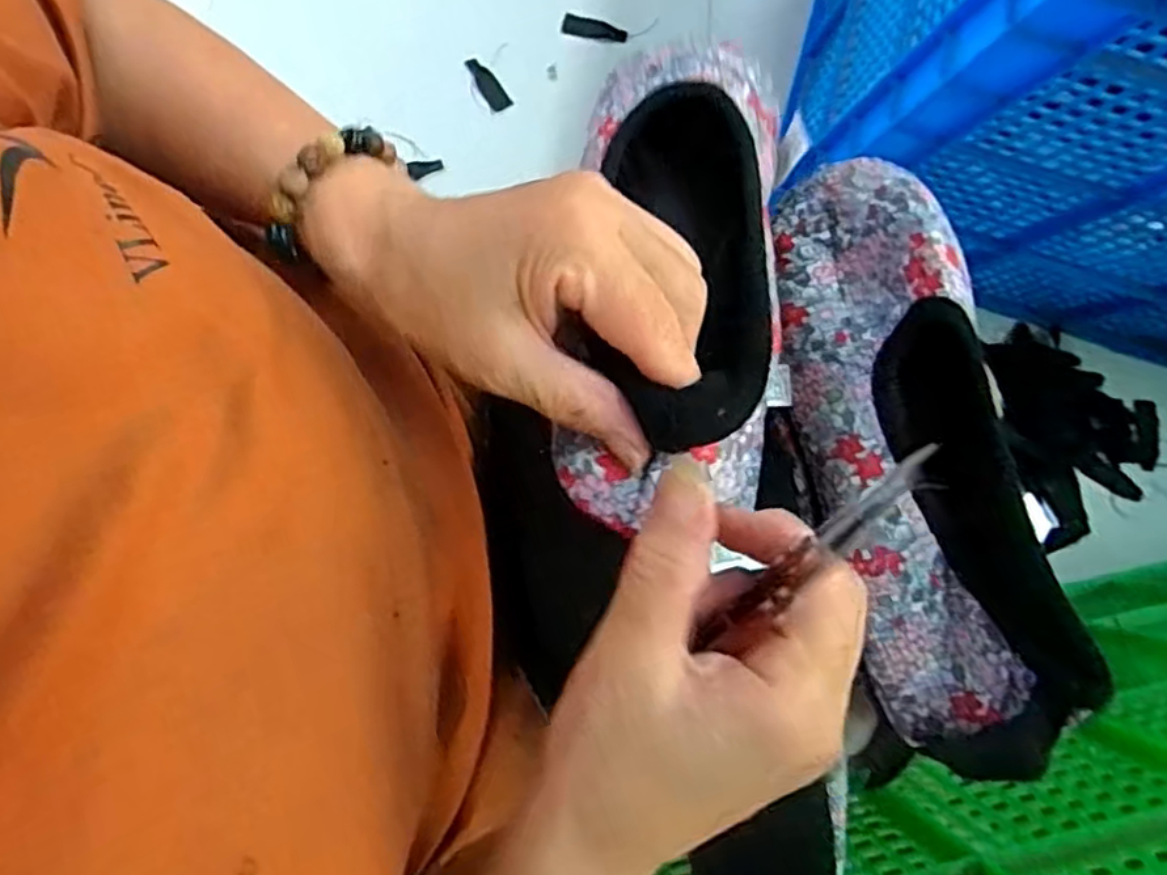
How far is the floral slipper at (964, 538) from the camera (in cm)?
35.1
